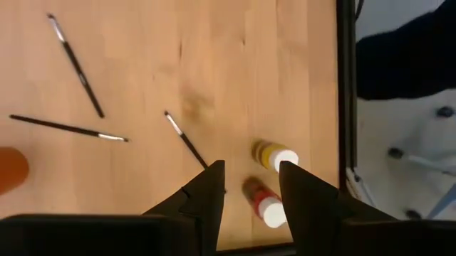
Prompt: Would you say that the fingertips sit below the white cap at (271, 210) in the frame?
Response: no

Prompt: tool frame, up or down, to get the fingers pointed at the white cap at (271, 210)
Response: down

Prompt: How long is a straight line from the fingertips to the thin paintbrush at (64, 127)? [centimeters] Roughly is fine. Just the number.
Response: 29

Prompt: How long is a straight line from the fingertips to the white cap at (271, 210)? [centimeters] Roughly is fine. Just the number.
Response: 15

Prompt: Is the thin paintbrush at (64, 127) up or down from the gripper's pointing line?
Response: down

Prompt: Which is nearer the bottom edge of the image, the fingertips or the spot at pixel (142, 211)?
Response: the spot at pixel (142, 211)

